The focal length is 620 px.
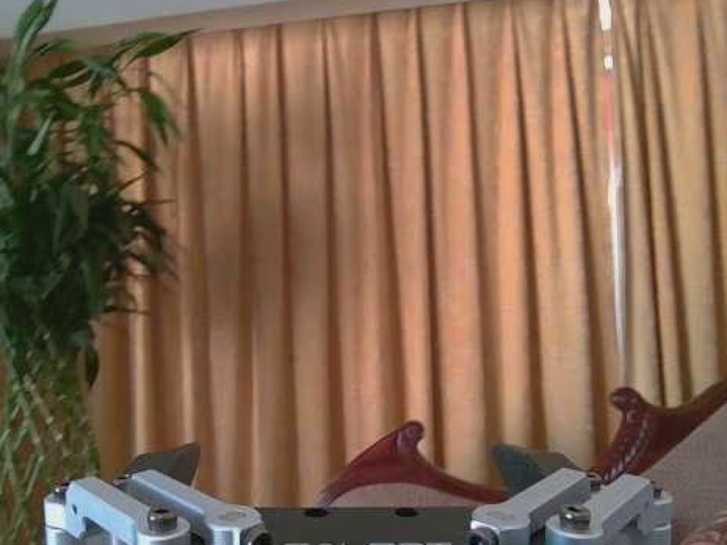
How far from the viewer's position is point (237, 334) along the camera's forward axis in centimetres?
229.0

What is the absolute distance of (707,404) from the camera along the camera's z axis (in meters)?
1.623

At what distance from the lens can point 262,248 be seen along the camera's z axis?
91.10 inches

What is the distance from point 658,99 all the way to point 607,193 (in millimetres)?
385

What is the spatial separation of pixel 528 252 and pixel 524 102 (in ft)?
1.774

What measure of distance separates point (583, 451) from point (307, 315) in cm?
106.6

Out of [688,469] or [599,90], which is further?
[599,90]

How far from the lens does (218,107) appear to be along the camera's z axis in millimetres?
2391

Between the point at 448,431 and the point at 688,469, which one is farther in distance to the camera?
the point at 448,431

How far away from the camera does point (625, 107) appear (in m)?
2.247

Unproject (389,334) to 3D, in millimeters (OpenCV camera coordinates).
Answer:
(91, 226, 2240)

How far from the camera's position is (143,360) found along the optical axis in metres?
2.287

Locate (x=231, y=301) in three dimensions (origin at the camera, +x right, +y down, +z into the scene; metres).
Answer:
(-0.501, 0.110, 2.301)

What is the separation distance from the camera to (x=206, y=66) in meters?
2.416

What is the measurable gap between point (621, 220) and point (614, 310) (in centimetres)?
31.3

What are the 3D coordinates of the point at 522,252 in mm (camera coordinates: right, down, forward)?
(553, -65, 2217)

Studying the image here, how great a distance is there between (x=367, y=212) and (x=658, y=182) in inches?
39.70

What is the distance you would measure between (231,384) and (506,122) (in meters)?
1.385

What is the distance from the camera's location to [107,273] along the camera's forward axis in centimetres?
172.9

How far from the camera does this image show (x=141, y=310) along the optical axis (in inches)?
90.90

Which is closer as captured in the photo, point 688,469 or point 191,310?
point 688,469
